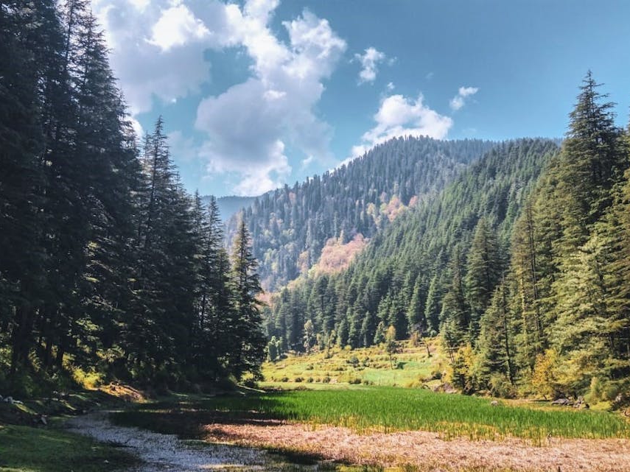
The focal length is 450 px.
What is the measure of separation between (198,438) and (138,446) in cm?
247

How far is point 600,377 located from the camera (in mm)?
30562

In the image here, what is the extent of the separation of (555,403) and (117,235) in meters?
34.7

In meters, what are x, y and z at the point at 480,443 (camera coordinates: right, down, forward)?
(5.41, 6.83, 14.88)

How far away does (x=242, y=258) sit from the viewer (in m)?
53.8

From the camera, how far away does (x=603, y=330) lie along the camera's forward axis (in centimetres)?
3023

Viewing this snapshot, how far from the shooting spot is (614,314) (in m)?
30.7

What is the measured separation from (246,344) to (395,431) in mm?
34117

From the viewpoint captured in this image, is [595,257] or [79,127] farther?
[595,257]

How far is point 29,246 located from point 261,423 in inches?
486

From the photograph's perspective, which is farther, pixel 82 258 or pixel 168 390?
pixel 168 390

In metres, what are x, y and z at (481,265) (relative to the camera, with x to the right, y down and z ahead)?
(23.63, 4.20, 64.40)

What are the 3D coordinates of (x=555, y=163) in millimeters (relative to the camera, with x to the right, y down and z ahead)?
(31394, -9507, 59207)

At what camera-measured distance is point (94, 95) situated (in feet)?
95.2

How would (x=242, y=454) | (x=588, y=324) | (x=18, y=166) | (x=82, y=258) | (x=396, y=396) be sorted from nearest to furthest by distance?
(x=242, y=454)
(x=18, y=166)
(x=82, y=258)
(x=588, y=324)
(x=396, y=396)

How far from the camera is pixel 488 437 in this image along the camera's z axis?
16.0 m

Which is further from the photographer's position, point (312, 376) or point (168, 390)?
point (312, 376)

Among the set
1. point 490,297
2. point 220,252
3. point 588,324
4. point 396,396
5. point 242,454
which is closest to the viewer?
point 242,454

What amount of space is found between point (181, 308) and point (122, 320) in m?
10.4

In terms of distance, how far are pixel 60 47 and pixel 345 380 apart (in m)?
62.1

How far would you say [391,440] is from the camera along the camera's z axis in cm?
1537

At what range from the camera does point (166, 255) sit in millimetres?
39260

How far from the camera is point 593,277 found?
32.4 meters
